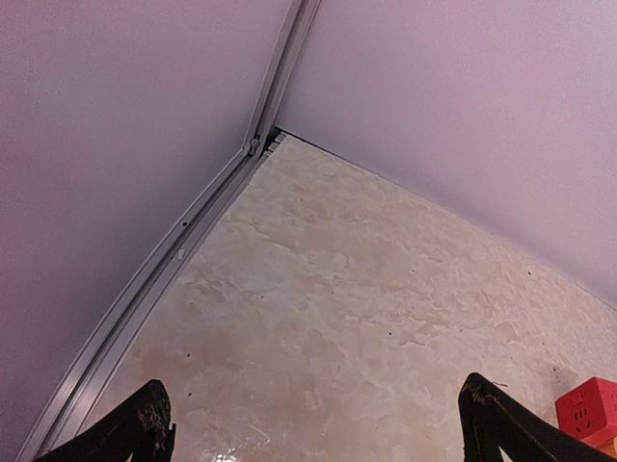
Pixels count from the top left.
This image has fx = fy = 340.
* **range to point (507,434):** 6.4 centimetres
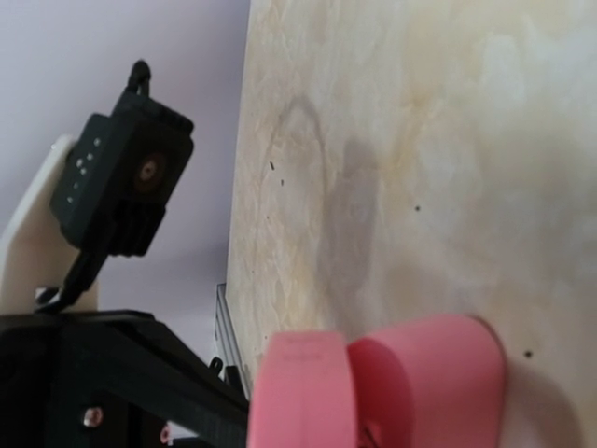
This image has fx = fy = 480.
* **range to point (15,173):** 43.0 centimetres
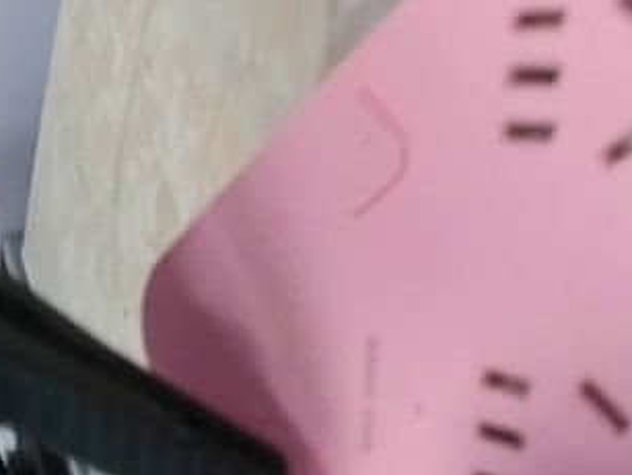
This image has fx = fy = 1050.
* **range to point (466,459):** 12.4 centimetres
